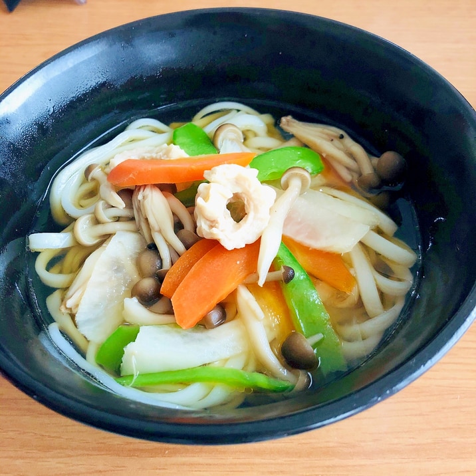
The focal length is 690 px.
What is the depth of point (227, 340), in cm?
24.3
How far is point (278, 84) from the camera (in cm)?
31.6
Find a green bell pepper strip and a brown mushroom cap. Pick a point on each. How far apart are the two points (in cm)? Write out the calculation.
Green bell pepper strip: pixel (209, 376), depth ≈ 23.5 cm
Brown mushroom cap: pixel (298, 352), depth ≈ 23.4 cm
Gap in the image plane ≈ 3.2 cm
Depth gap = 23.5 − 23.4 = 0.1 cm
Total distance = √(gap in the image plane² + depth gap²) = √(3.2² + 0.1²) = 3.2 cm
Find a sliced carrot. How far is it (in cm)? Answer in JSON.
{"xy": [171, 168], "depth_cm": 26.3}
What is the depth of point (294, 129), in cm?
30.6
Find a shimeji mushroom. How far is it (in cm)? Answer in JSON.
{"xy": [278, 217], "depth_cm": 25.9}
